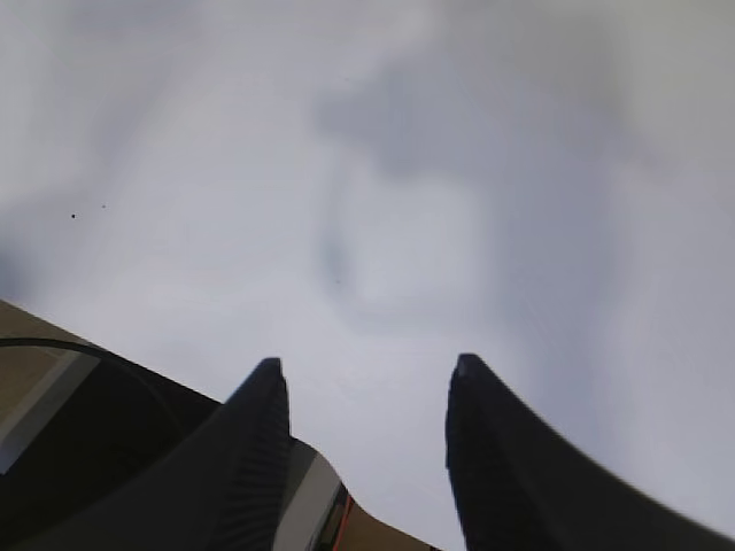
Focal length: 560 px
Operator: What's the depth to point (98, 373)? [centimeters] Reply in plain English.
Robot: In camera coordinates, point (98, 373) has a depth of 67.6 cm.
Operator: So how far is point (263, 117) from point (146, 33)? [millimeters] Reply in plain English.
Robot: The distance from point (263, 117) to point (146, 33) is 84 mm.
